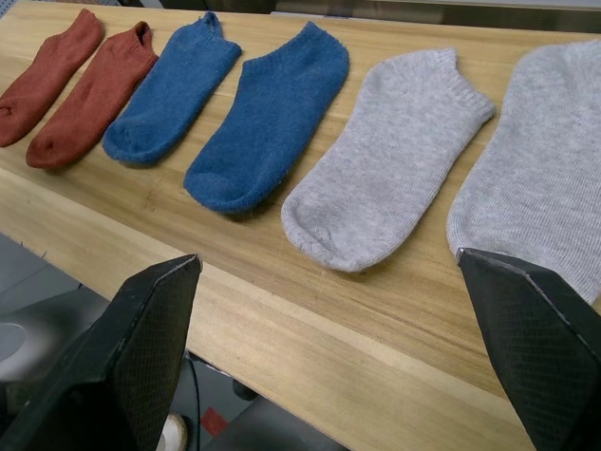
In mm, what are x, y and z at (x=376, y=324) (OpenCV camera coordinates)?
(44, 57, 213)

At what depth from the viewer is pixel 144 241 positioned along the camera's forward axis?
0.967 ft

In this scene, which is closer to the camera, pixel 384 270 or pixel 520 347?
pixel 520 347

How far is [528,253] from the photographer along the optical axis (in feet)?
0.652

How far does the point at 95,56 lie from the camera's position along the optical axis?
438 millimetres

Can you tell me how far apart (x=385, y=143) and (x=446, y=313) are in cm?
12.2

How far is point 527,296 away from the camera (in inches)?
2.89

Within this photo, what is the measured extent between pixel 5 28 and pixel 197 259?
710mm

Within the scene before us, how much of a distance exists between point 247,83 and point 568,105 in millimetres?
247

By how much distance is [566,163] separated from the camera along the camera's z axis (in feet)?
0.700

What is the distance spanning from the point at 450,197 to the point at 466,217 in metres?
0.019

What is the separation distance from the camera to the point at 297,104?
30.4 cm

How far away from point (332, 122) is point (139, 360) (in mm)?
255

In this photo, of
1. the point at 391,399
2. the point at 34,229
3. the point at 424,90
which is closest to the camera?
the point at 391,399

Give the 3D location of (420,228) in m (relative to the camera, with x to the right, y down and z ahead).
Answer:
(0.073, 0.002, 0.226)

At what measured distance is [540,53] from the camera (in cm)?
25.5

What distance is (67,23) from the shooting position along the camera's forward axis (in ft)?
1.685

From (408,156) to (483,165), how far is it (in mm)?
47

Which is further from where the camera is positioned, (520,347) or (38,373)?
(38,373)

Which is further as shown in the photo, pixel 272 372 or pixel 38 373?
pixel 38 373

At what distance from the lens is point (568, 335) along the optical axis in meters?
0.063

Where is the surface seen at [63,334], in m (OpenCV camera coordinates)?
(-0.226, 0.104, 0.348)

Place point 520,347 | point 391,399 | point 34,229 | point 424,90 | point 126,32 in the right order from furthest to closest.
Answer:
1. point 126,32
2. point 34,229
3. point 424,90
4. point 391,399
5. point 520,347
